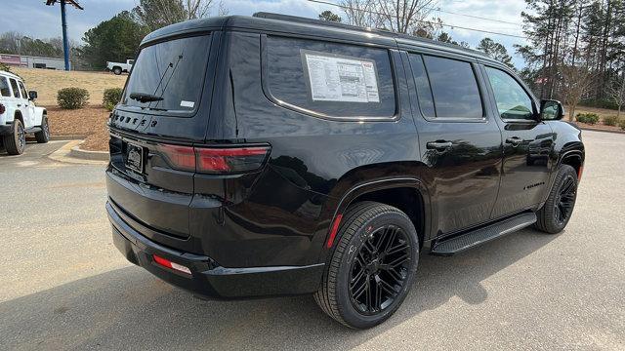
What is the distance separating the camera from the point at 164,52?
104 inches

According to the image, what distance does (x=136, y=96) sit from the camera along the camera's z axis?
2.79 metres

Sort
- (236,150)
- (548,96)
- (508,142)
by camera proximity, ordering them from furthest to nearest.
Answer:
(548,96), (508,142), (236,150)

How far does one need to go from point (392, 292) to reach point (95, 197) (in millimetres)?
4745

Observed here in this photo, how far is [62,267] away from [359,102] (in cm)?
293

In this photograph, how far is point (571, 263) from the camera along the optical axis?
3955 millimetres

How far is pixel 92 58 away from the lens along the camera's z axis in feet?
210

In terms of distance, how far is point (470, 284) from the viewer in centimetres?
348

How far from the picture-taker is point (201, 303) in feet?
10.2

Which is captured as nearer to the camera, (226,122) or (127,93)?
(226,122)

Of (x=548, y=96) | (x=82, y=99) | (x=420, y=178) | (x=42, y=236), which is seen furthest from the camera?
(x=548, y=96)

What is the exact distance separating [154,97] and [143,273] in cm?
170

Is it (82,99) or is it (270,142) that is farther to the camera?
(82,99)

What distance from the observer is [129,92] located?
302cm

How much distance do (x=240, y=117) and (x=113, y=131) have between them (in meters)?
1.30

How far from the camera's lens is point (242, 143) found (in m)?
2.12

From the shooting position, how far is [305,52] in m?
2.46

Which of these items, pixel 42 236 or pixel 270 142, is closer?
pixel 270 142

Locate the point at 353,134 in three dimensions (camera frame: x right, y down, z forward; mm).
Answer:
(243, -249, 2518)

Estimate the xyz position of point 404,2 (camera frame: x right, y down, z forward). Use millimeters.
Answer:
(3443, -6467, 15656)

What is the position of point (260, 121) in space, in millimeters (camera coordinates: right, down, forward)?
(-273, -284, 2195)

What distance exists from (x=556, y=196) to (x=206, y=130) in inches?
158

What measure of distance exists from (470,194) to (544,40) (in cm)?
6924
